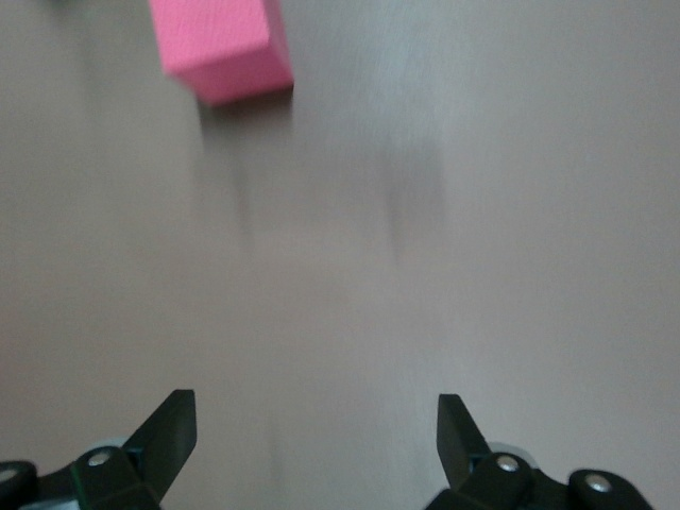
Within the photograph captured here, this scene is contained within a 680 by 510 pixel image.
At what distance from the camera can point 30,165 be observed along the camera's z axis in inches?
11.42

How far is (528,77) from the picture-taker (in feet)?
0.823

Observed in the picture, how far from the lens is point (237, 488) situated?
0.956ft

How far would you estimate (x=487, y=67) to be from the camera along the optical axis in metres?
0.253

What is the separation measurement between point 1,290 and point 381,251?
0.916 ft

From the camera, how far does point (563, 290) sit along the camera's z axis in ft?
0.846

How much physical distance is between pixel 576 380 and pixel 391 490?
0.466 ft

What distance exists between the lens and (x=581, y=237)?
0.834ft

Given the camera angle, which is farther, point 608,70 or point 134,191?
point 134,191

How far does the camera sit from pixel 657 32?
0.793 feet

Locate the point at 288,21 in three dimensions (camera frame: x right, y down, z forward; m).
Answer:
(-0.036, -0.154, 0.265)

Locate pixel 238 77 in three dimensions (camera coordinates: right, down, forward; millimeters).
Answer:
(-61, -106, 239)

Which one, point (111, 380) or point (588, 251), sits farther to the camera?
point (111, 380)

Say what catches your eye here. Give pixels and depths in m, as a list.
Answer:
- pink-red block (218, 47): 0.212 m

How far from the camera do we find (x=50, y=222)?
29.2 centimetres

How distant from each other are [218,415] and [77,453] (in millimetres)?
116

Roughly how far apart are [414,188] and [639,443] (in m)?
0.216
